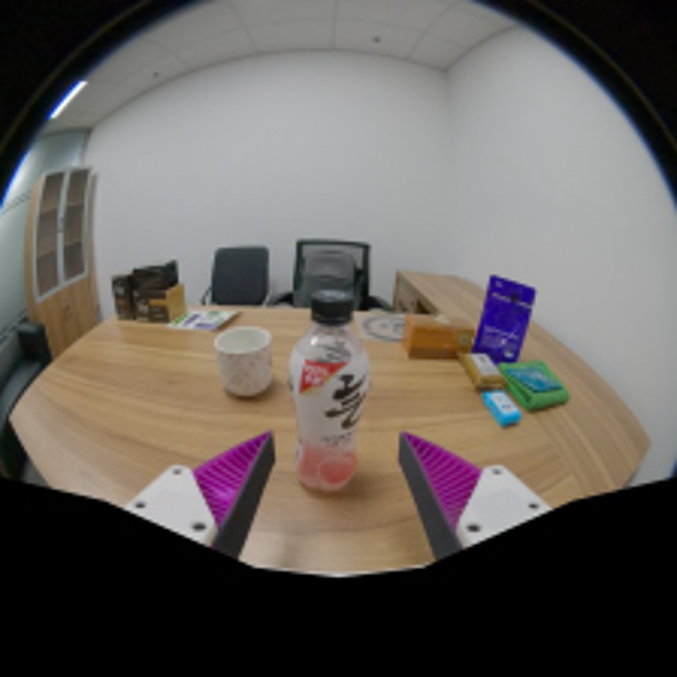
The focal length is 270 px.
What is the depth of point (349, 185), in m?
1.58
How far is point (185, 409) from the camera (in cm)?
34.9
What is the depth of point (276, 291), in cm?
186.9
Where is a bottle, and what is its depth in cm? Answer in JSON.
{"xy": [327, 364], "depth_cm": 18.4}
